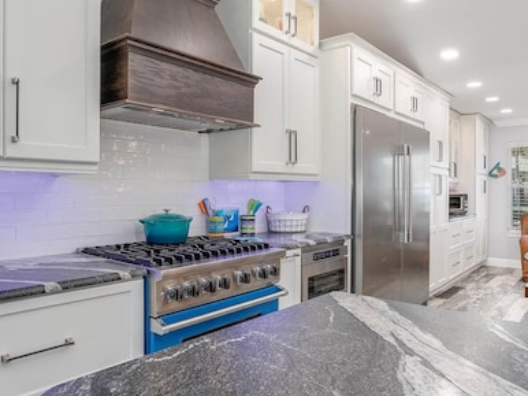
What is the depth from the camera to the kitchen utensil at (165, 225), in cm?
232.8
